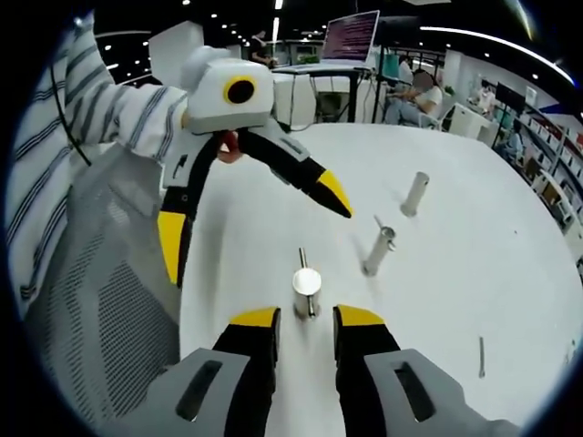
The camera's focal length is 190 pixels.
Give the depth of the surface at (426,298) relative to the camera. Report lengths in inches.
approx. 6.4 in
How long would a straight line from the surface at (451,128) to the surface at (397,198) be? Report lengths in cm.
approx. 341.4 cm
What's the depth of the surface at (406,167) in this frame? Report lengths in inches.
approx. 13.1 in
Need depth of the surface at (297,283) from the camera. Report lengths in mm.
approx. 118 mm
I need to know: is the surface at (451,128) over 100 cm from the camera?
yes
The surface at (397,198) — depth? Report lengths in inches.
approx. 10.6 in
